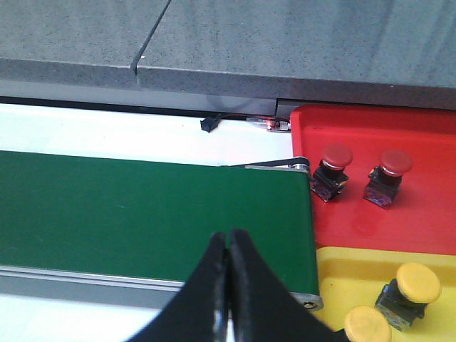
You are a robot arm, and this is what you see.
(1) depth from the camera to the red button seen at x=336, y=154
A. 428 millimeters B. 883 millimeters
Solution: A
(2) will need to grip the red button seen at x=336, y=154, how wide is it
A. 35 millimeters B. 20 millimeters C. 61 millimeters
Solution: A
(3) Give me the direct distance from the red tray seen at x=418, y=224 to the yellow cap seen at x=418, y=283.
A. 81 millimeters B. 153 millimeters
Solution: B
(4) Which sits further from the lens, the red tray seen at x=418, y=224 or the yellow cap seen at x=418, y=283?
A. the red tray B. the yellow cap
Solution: A
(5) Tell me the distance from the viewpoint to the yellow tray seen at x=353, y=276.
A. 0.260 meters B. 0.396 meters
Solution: B
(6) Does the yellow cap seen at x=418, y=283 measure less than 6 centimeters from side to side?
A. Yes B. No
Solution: A
